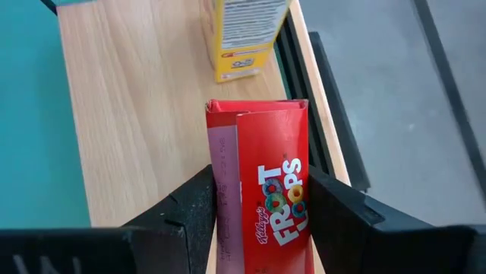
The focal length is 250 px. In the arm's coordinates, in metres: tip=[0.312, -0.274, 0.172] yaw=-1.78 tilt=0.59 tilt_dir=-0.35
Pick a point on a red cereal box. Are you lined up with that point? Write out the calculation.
Red cereal box: at (257, 129)
Where the gripper would land: (265, 177)
Error right in the image ≈ -0.007 m
Error up in the image ≈ 0.016 m
Image right, in the arm's axes = (cos(yaw), sin(yaw)) = (cos(-1.78), sin(-1.78)) = (-0.208, -0.978)
Image up, in the arm's axes = (-sin(yaw), cos(yaw)) = (0.978, -0.208)
Move = error right × image right + error up × image up = -0.007 × (-0.208, -0.978) + 0.016 × (0.978, -0.208) = (0.017, 0.004) m
New position = tip + move = (0.312, -0.274) + (0.017, 0.004) = (0.329, -0.270) m
Distance to move = √(0.017² + 0.004²) = 0.017 m
Lined up (within 0.02 m)? 0.017 < 0.02, so yes
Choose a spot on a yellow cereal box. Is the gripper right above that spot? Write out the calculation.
Yellow cereal box: at (241, 22)
Where the gripper would land: (265, 177)
Error right in the image ≈ -0.009 m
Error up in the image ≈ 0.088 m
Image right, in the arm's axes = (cos(yaw), sin(yaw)) = (cos(-1.78), sin(-1.78)) = (-0.208, -0.978)
Image up, in the arm's axes = (-sin(yaw), cos(yaw)) = (0.978, -0.208)
Move = error right × image right + error up × image up = -0.009 × (-0.208, -0.978) + 0.088 × (0.978, -0.208) = (0.088, -0.010) m
New position = tip + move = (0.312, -0.274) + (0.088, -0.010) = (0.400, -0.284) m
Distance to move = √(0.088² + (-0.010)²) = 0.089 m
Lined up (within 0.02 m)? 0.089 ≥ 0.02, so no
